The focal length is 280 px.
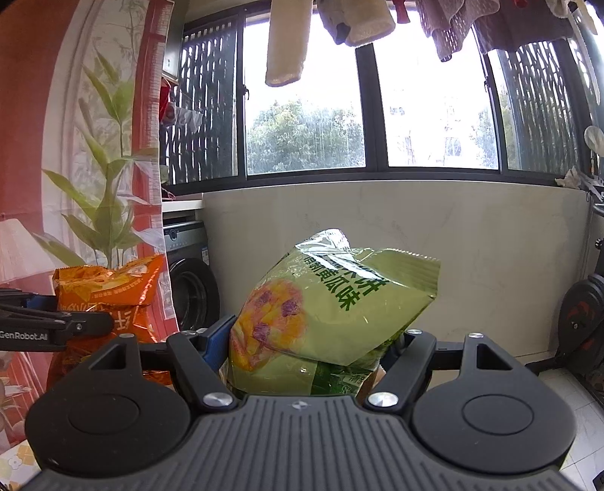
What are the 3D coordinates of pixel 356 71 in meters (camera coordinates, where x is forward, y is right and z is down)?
(1.293, 0.301, -0.978)

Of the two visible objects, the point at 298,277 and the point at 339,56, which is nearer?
the point at 298,277

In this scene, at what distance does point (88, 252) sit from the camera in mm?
522

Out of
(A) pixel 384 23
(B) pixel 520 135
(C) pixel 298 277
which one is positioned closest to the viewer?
(C) pixel 298 277

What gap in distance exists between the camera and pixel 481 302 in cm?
120.7

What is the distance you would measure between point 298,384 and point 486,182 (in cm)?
141.5

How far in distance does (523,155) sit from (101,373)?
1813 mm

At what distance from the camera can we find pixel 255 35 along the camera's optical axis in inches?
52.93

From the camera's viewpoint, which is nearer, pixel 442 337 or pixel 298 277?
pixel 298 277

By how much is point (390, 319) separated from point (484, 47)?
139.3cm

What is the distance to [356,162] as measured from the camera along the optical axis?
1389mm

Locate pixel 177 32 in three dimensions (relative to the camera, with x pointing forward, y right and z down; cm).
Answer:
(131.0, -81.6, -144.6)

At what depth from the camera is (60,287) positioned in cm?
17.6

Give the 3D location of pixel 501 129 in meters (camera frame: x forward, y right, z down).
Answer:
(1.151, 1.099, -0.667)

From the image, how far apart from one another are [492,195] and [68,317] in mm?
1497

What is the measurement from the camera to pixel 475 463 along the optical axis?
3.3cm

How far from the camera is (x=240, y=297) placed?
4.767 feet

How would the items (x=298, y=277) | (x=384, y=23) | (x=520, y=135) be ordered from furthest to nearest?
(x=520, y=135)
(x=384, y=23)
(x=298, y=277)

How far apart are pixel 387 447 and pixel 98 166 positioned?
74.3cm

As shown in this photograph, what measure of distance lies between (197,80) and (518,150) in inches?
79.26

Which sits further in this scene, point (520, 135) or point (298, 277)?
point (520, 135)

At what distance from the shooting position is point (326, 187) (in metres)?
1.294

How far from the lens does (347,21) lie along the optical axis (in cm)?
56.8
